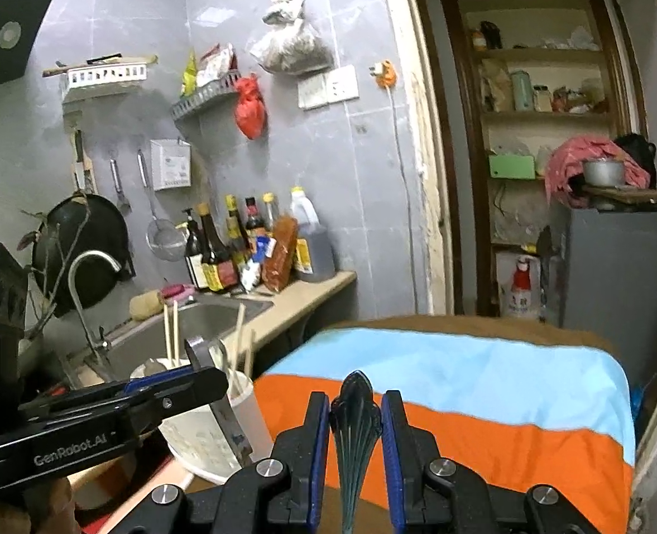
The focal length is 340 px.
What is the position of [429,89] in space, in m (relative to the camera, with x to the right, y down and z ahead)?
(0.228, -0.430, 0.712)

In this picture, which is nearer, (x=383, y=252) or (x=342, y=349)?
(x=342, y=349)

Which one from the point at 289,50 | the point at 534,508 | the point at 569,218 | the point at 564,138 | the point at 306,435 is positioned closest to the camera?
the point at 534,508

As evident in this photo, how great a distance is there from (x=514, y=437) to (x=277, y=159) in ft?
2.99

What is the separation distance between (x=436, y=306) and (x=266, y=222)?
562 mm

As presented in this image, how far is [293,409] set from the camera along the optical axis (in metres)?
0.43

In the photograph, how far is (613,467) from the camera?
0.734 feet

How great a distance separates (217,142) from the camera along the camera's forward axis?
1.09 metres

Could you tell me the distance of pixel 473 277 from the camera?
78.55 inches

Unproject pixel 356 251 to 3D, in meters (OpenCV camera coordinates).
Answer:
(0.077, -0.043, 0.930)

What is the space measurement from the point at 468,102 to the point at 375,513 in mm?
1976

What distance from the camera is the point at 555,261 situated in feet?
4.23

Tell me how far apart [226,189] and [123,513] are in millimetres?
1021

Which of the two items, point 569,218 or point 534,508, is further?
point 569,218

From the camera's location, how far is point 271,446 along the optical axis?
0.31 metres

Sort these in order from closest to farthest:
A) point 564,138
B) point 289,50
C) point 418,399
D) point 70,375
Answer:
point 418,399
point 70,375
point 289,50
point 564,138

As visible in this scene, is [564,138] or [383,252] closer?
[383,252]

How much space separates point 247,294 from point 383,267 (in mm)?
379

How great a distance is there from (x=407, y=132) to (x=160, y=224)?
781 mm

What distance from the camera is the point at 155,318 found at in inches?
35.23

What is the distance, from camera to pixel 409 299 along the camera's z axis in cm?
89.4

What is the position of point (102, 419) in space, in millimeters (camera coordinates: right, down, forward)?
(-87, 54, 100)

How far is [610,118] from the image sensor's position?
4.180 feet
